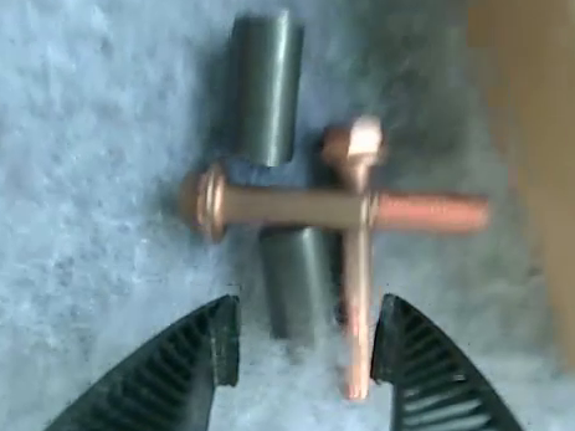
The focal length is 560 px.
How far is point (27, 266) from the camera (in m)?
0.145
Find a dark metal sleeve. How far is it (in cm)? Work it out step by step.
Position in the image: (265, 44)
Edges: (266, 17), (273, 165)
Apparent size = √((273 - 266)² + (165 - 17)²) = 148 px
True size ≈ 3.4 cm
Distance = focal length · true size / apparent size = 560 · 3.4 / 148 = 12.9 cm
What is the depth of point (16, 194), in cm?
14.3
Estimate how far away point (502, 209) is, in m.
0.157
